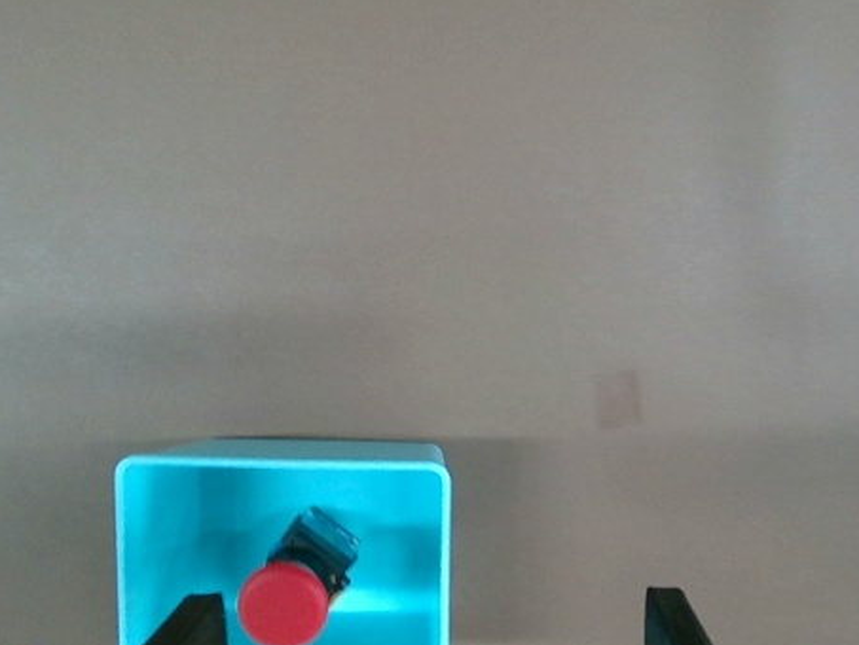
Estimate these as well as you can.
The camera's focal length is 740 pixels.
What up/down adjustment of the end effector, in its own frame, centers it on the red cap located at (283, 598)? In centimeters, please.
6.1 cm down
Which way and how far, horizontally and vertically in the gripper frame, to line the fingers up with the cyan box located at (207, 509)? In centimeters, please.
13.5 cm to the left, 4.9 cm down
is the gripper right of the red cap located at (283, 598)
yes
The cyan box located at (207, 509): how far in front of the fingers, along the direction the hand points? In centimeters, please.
21.4 cm
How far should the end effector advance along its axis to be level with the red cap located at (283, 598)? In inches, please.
5.4 in
